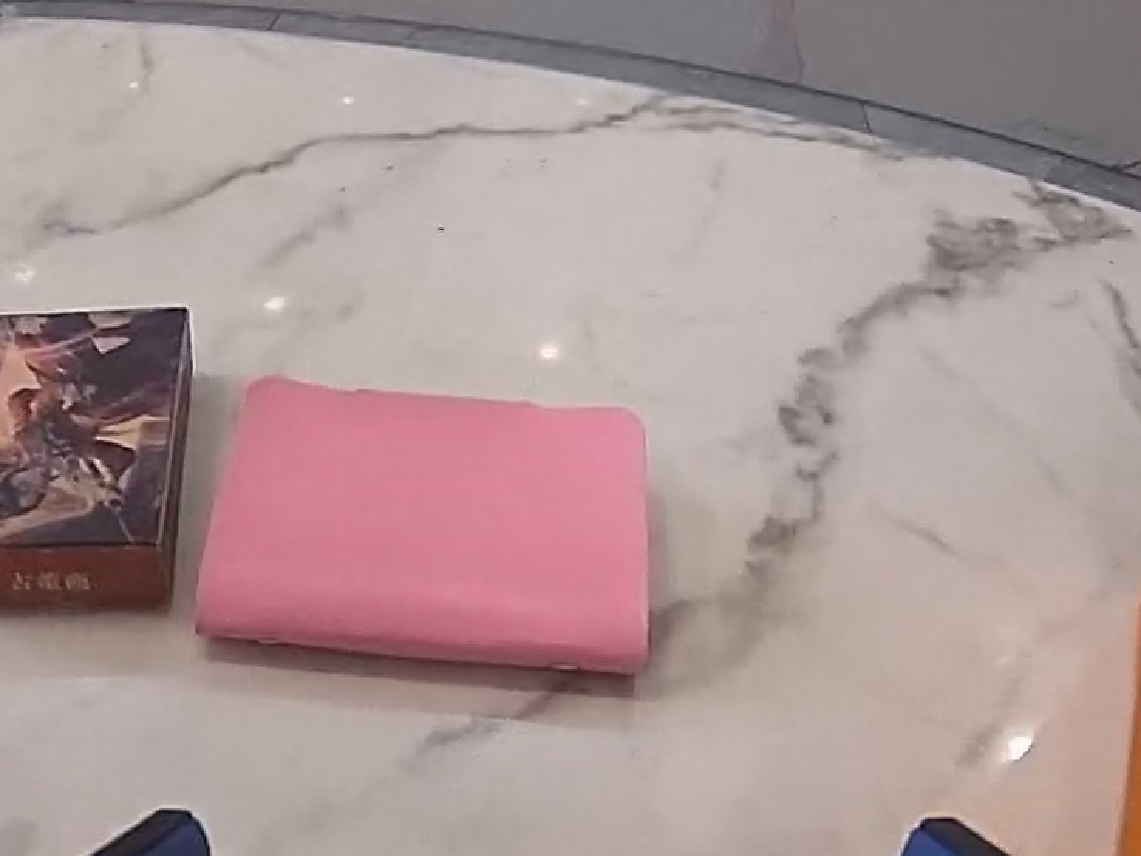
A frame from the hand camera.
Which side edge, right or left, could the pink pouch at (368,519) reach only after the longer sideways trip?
Right

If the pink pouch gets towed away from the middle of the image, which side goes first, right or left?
Left

